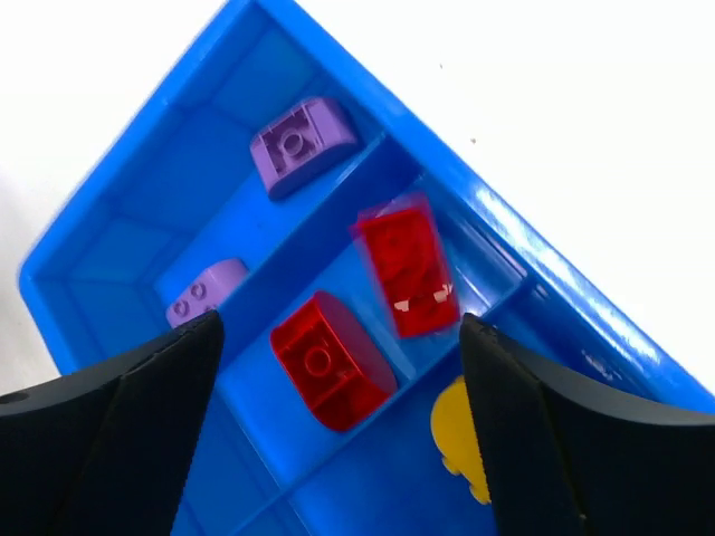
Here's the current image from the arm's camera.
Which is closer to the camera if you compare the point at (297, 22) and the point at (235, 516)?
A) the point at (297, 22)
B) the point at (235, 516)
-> A) the point at (297, 22)
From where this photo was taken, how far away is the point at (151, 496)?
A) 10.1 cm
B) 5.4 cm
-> A) 10.1 cm
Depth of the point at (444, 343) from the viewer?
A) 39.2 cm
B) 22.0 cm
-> B) 22.0 cm
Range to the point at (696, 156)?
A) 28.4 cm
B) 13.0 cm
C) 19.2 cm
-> C) 19.2 cm
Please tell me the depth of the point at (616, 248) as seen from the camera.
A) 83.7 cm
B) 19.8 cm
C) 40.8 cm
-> B) 19.8 cm
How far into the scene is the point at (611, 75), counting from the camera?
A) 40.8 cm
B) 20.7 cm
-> B) 20.7 cm
